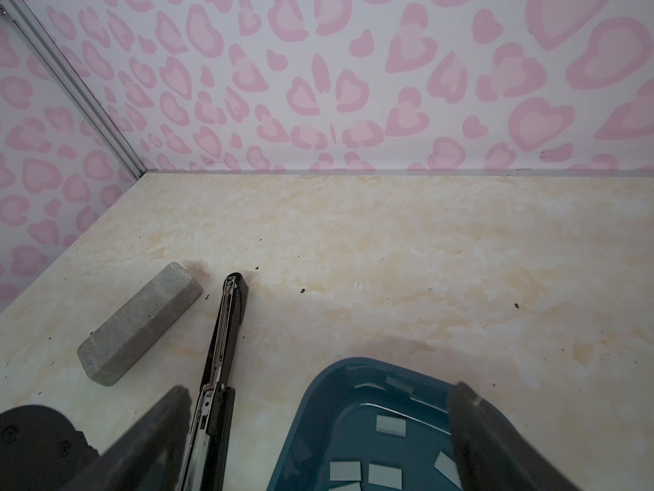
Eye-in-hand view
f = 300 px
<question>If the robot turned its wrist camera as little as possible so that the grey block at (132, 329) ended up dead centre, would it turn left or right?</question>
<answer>left</answer>
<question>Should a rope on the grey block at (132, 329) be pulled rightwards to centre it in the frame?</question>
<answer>yes</answer>
